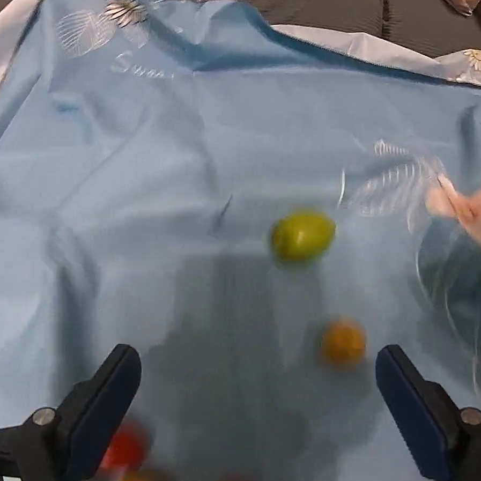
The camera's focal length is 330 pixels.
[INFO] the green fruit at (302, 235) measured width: 0.042 meters
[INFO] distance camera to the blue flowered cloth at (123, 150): 0.223 meters
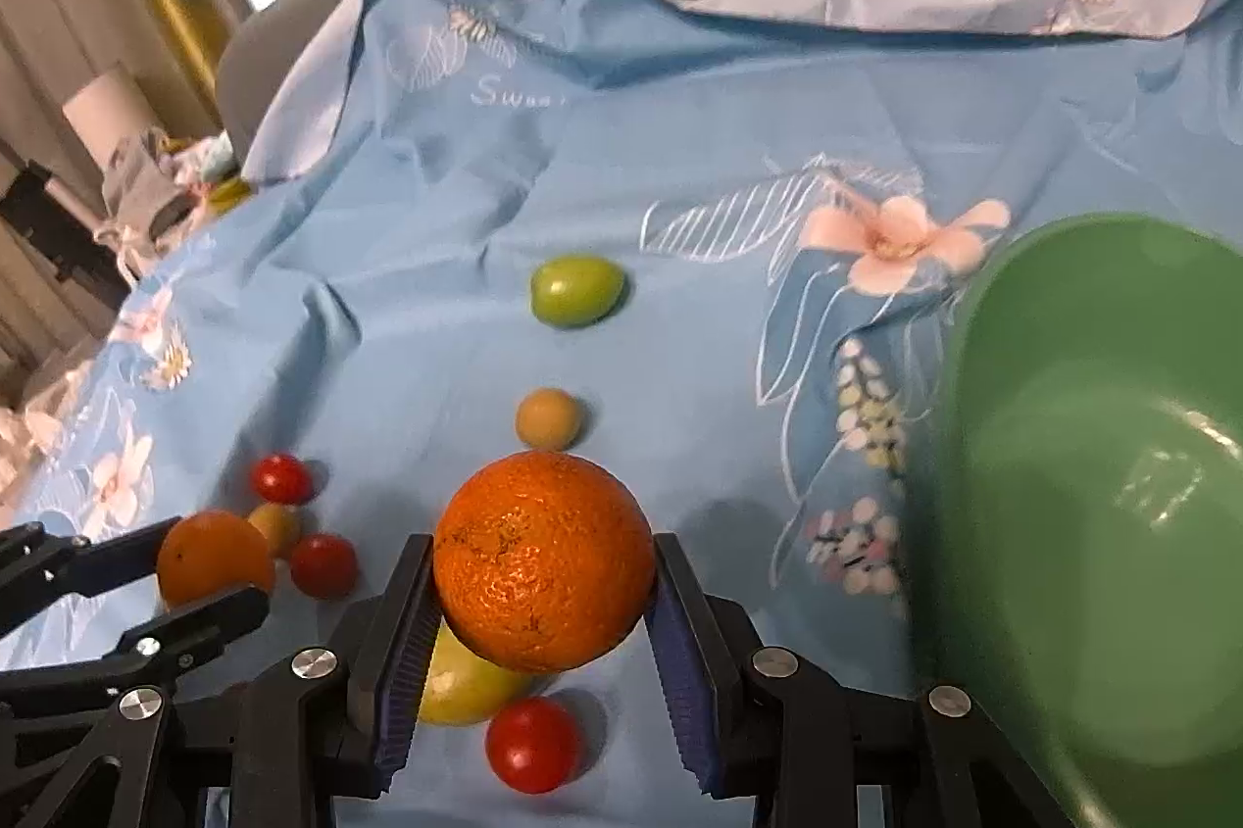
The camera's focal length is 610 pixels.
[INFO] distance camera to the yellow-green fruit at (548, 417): 0.235 meters
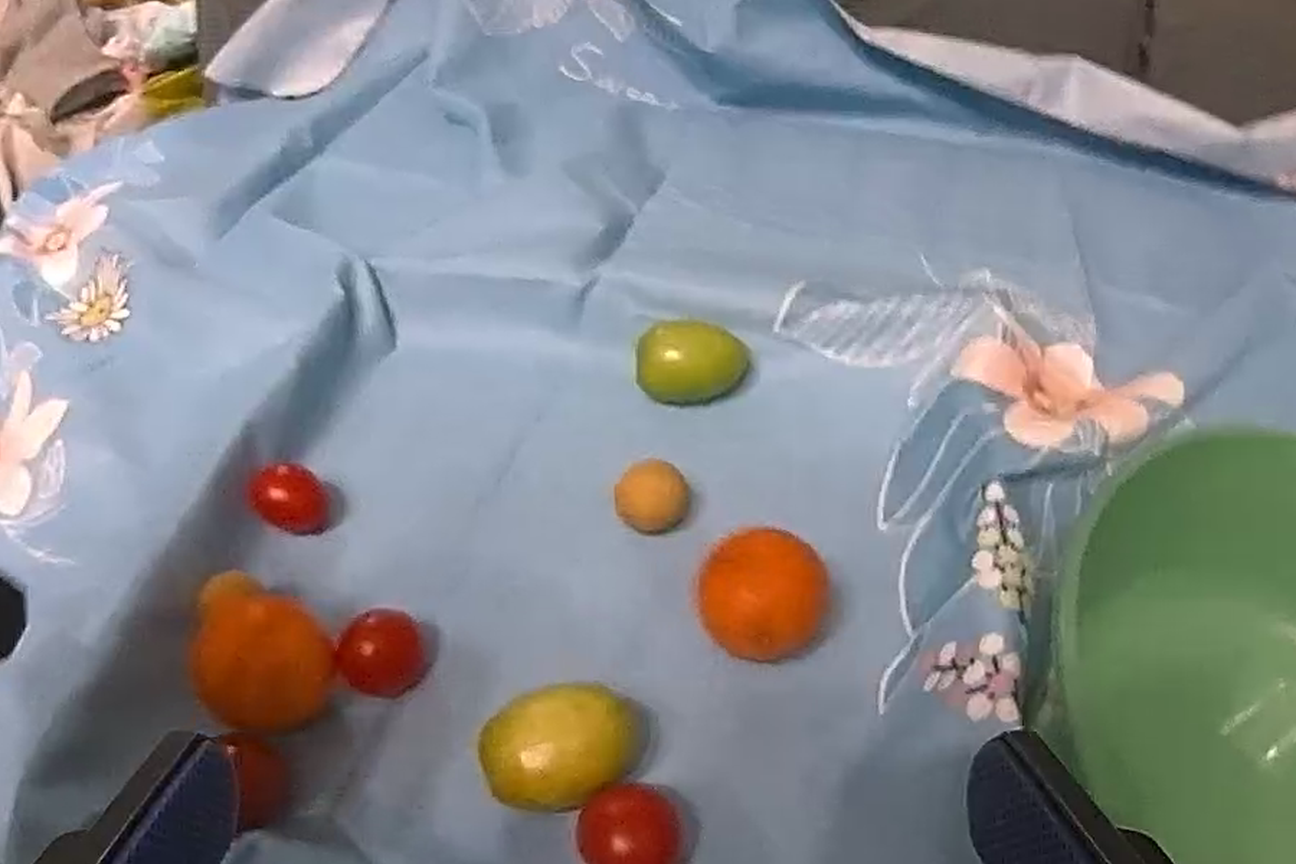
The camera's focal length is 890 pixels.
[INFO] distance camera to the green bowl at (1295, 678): 0.246 meters
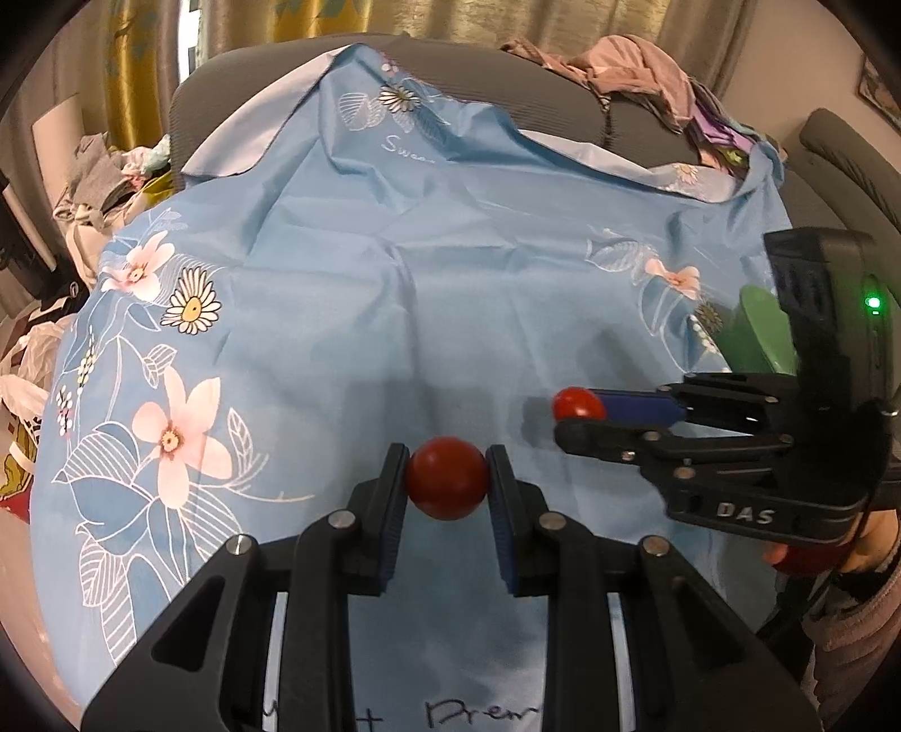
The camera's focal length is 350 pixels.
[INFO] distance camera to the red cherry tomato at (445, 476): 0.101 meters
